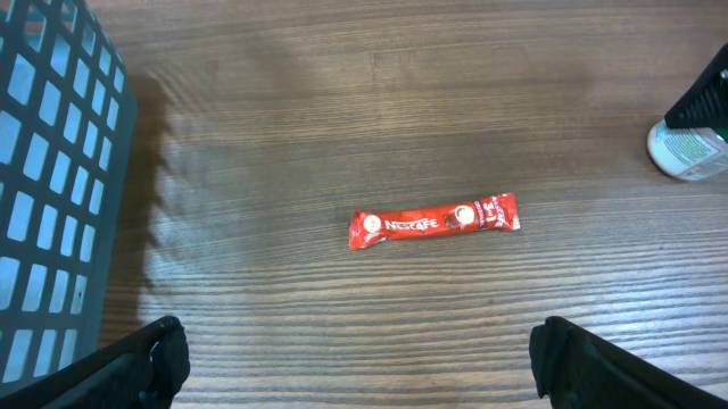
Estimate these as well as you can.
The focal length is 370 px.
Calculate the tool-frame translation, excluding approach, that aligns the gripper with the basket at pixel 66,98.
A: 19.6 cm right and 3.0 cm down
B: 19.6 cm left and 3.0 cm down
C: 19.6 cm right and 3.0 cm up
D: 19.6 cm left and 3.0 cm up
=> D
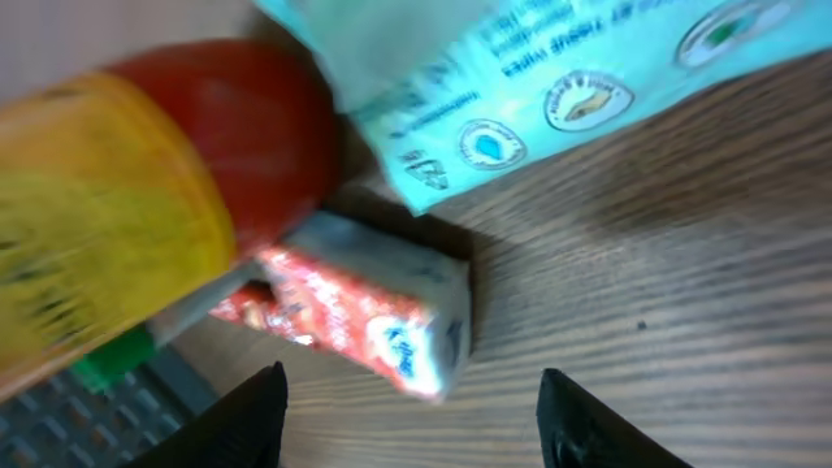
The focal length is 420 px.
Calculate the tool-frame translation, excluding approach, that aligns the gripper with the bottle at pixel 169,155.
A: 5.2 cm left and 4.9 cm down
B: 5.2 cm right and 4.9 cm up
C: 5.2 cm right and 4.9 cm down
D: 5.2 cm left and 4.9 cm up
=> D
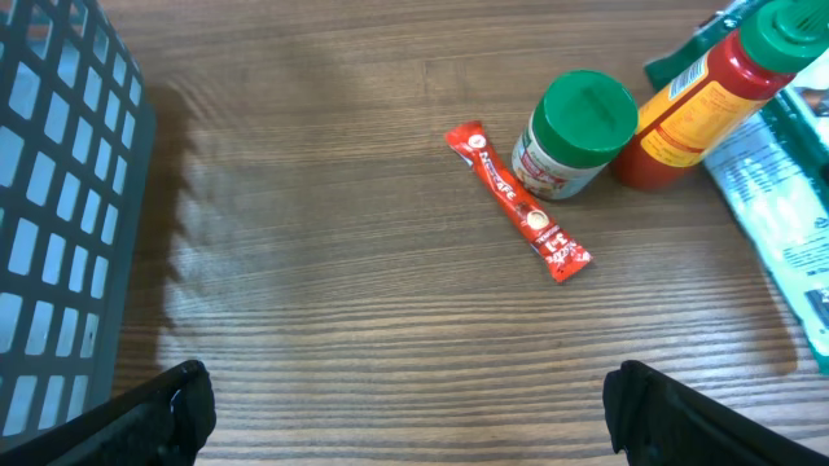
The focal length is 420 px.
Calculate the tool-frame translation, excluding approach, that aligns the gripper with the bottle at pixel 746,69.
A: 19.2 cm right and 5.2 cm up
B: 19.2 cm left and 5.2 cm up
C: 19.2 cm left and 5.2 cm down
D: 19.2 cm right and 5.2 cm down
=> A
